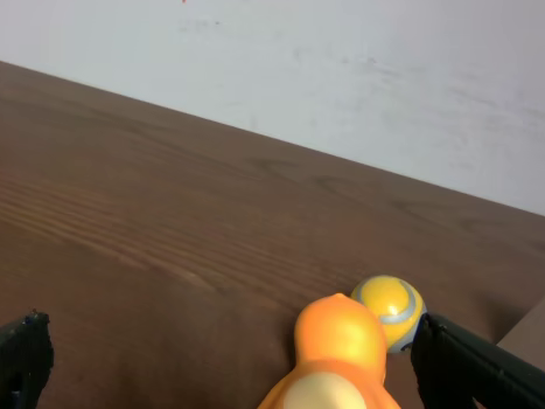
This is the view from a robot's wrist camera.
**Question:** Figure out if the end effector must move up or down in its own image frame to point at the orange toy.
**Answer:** down

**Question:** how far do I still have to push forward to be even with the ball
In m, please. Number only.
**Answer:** 0.153

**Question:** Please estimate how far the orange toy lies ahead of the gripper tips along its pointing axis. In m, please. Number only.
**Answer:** 0.068

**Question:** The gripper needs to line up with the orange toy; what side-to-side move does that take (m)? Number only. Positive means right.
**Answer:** +0.058

